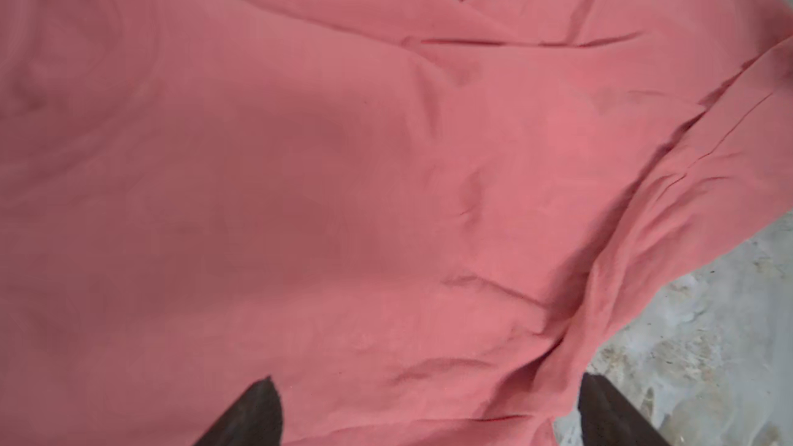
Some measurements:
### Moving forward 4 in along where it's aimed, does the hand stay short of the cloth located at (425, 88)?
yes

